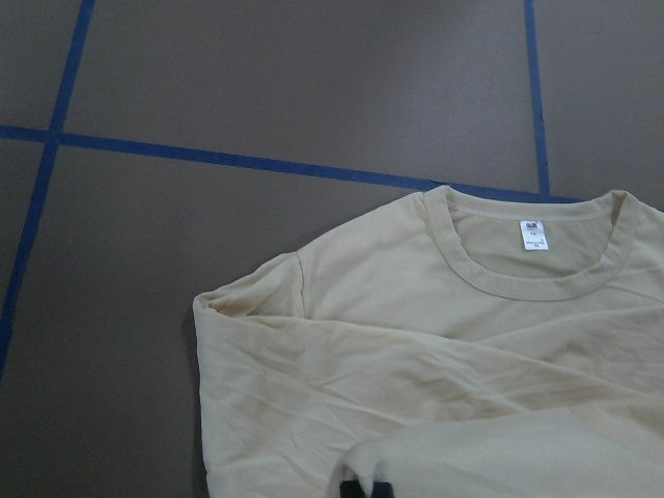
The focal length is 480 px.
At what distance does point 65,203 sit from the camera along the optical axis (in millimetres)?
356

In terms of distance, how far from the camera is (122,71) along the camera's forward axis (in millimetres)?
391

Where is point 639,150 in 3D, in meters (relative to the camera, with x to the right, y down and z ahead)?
(0.284, -0.093, 0.444)

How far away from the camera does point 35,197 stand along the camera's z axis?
35.3 centimetres

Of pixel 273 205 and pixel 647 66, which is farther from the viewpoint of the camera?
pixel 647 66

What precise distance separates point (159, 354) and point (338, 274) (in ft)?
0.463

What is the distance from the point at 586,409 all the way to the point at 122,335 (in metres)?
0.346

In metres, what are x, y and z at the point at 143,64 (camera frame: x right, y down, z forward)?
(-0.155, -0.154, 0.396)

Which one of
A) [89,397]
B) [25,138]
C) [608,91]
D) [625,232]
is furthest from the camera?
[608,91]

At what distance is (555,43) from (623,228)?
0.191 m

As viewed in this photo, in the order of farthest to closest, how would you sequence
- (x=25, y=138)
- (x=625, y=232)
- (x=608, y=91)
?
(x=608, y=91)
(x=625, y=232)
(x=25, y=138)

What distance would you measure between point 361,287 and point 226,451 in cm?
14.9

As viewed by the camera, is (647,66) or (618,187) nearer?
(618,187)

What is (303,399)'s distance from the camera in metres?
0.339

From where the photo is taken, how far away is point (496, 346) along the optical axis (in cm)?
36.7

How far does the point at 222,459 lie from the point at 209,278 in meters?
0.125

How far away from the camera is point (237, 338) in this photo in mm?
329

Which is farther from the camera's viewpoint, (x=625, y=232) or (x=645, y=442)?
(x=625, y=232)

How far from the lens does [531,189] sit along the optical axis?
0.417 meters

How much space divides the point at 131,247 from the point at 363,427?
0.211m

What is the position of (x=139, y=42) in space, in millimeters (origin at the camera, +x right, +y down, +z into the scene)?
(-160, -175, 400)

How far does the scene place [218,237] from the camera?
0.366 m

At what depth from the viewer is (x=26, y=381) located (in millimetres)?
320
